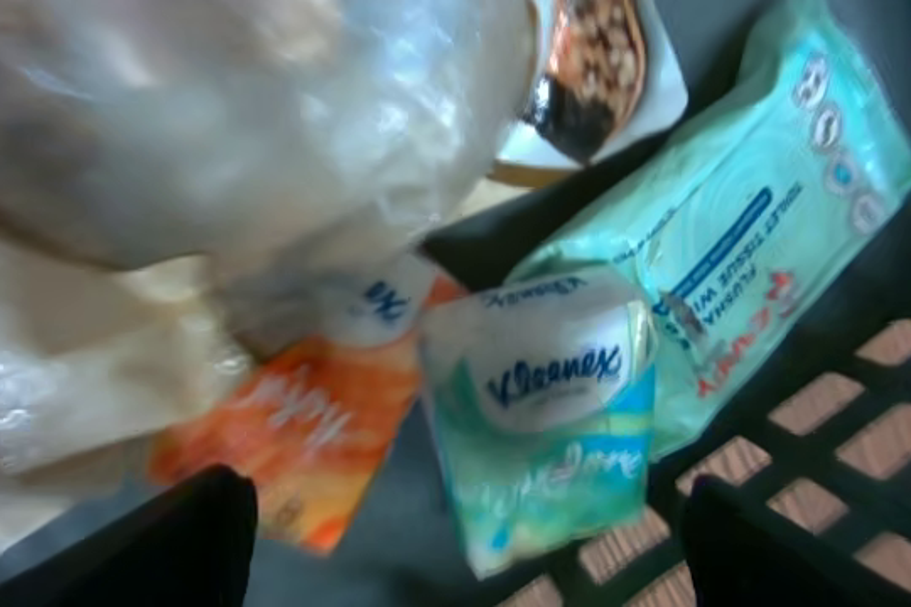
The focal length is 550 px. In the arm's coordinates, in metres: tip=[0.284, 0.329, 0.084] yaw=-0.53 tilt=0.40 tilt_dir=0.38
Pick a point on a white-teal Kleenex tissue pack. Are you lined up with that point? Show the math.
White-teal Kleenex tissue pack: pixel (547, 422)
Going straight down, the gripper lands at: (428, 436)
Gap right in the picture: about 0.026 m
Gap up in the picture: about 0.004 m
Picture right, in the arm's axes = (cos(yaw), sin(yaw)) = (cos(-0.53), sin(-0.53)) = (0.863, -0.506)
Picture up, in the arm's axes = (-sin(yaw), cos(yaw)) = (0.506, 0.863)
Move = gap right * picture right + gap up * picture up = 0.026 * (0.863, -0.506) + 0.004 * (0.506, 0.863) = (0.024, -0.010) m
Target = tip + move = (0.284, 0.329) + (0.024, -0.010) = (0.308, 0.319) m
Length of the move = sqrt(0.024^2 + (-0.010)^2) = 0.026 m
Lined up (within 0.02 m)? 0.026 >= 0.02, so no
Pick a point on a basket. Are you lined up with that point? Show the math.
Basket: pixel (867, 422)
Going straight down, the gripper lands at: (428, 436)
Gap right in the picture: about 0.122 m
Gap up in the picture: about -0.006 m, after correcting for the viewing angle (in raw pixels, the point is above the landing spot)
Picture right, in the arm's axes = (cos(yaw), sin(yaw)) = (cos(-0.53), sin(-0.53)) = (0.863, -0.506)
Picture up, in the arm's axes = (-sin(yaw), cos(yaw)) = (0.506, 0.863)
Move = gap right * picture right + gap up * picture up = 0.122 * (0.863, -0.506) + (-0.006) * (0.506, 0.863) = (0.102, -0.067) m
Target = tip + move = (0.284, 0.329) + (0.102, -0.067) = (0.386, 0.262) m
Length of the move = sqrt(0.102^2 + (-0.067)^2) = 0.122 m
Lined up (within 0.02 m)? 0.122 >= 0.02, so no
